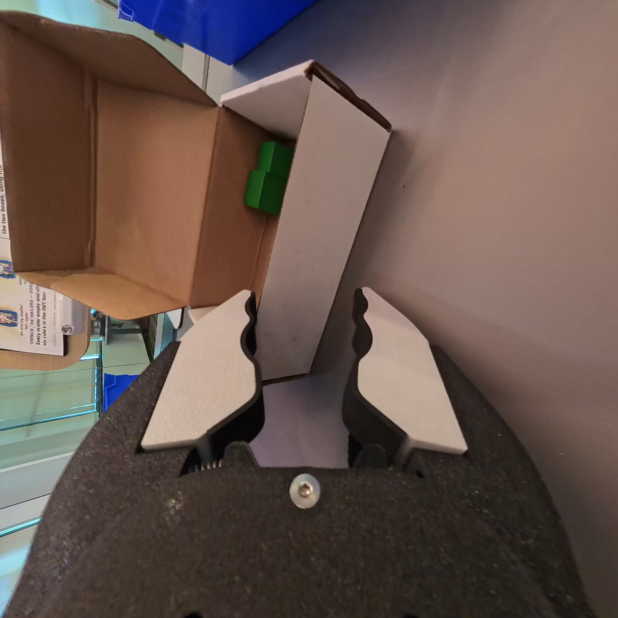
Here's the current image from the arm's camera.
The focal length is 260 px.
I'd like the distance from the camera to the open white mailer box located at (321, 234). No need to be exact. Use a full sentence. The z-distance from the camera to the open white mailer box located at (321, 234) is 13 cm.
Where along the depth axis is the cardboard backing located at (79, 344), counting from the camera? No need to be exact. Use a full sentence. The camera depth at the cardboard backing located at (79, 344) is 36 cm.
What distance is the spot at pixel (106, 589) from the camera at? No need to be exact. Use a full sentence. Measured from the camera, the spot at pixel (106, 589) is 4 cm away.
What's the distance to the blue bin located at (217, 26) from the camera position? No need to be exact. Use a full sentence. Seen from the camera, the blue bin located at (217, 26) lies at a depth of 23 cm.
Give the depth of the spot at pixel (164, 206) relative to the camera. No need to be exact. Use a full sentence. The photo places the spot at pixel (164, 206) at a depth of 20 cm.
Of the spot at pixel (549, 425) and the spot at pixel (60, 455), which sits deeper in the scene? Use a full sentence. Seen from the camera, of the spot at pixel (549, 425) and the spot at pixel (60, 455) the further one is the spot at pixel (60, 455).
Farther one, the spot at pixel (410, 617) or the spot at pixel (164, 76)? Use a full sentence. From the camera's viewpoint, the farther of the spot at pixel (410, 617) and the spot at pixel (164, 76) is the spot at pixel (164, 76).
